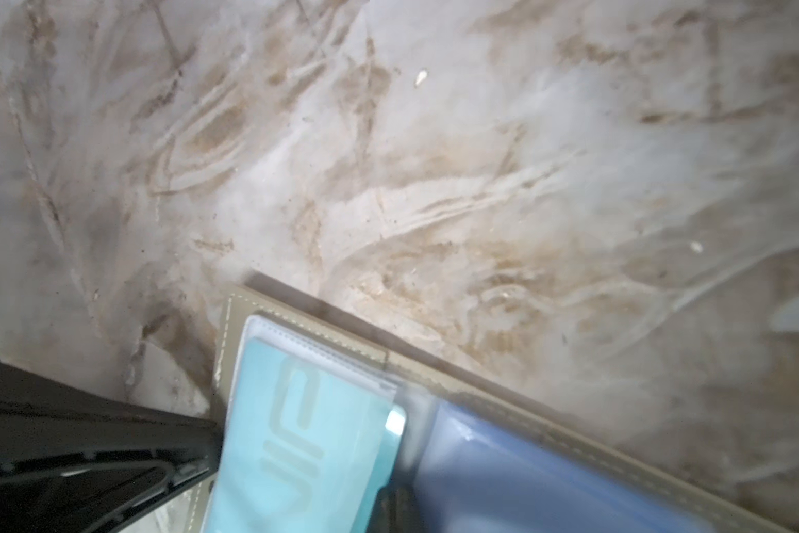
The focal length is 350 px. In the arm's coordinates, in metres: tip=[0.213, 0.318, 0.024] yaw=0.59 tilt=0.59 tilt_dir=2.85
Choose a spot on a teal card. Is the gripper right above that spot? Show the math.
Teal card: at (294, 455)
Spot straight below the gripper: (402, 490)
Offset right in the image ~ -0.030 m
Offset up in the image ~ 0.008 m
Image right, in the arm's axes = (cos(yaw), sin(yaw)) = (cos(0.59), sin(0.59)) = (0.831, 0.556)
Image up, in the arm's axes = (-sin(yaw), cos(yaw)) = (-0.556, 0.831)
Move = offset right * image right + offset up * image up = -0.030 * (0.831, 0.556) + 0.008 * (-0.556, 0.831) = (-0.029, -0.010) m
Goal = tip + move = (0.213, 0.318) + (-0.029, -0.010) = (0.184, 0.308) m
Length of the move = sqrt((-0.029)**2 + (-0.010)**2) = 0.031 m
Lined up (within 0.02 m)? 0.031 >= 0.02, so no
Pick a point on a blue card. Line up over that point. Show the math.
Blue card: at (550, 510)
Spot straight below the gripper: (402, 490)
Offset right in the image ~ 0.039 m
Offset up in the image ~ 0.006 m, after correcting for the viewing angle (in raw pixels, the point is below the landing spot)
Image right, in the arm's axes = (cos(yaw), sin(yaw)) = (cos(0.59), sin(0.59)) = (0.831, 0.556)
Image up, in the arm's axes = (-sin(yaw), cos(yaw)) = (-0.556, 0.831)
Move = offset right * image right + offset up * image up = 0.039 * (0.831, 0.556) + 0.006 * (-0.556, 0.831) = (0.029, 0.027) m
Goal = tip + move = (0.213, 0.318) + (0.029, 0.027) = (0.242, 0.345) m
Length of the move = sqrt(0.029**2 + 0.027**2) = 0.040 m
Lined up before the move (within 0.02 m)? 0.040 >= 0.02, so no
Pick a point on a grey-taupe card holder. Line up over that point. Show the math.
Grey-taupe card holder: at (604, 445)
Spot straight below the gripper: (402, 490)
Offset right in the image ~ 0.052 m
Offset up in the image ~ 0.020 m
Image right, in the arm's axes = (cos(yaw), sin(yaw)) = (cos(0.59), sin(0.59)) = (0.831, 0.556)
Image up, in the arm's axes = (-sin(yaw), cos(yaw)) = (-0.556, 0.831)
Move = offset right * image right + offset up * image up = 0.052 * (0.831, 0.556) + 0.020 * (-0.556, 0.831) = (0.032, 0.046) m
Goal = tip + move = (0.213, 0.318) + (0.032, 0.046) = (0.245, 0.364) m
Length of the move = sqrt(0.032**2 + 0.046**2) = 0.056 m
Lined up before the move (within 0.02 m)? 0.056 >= 0.02, so no
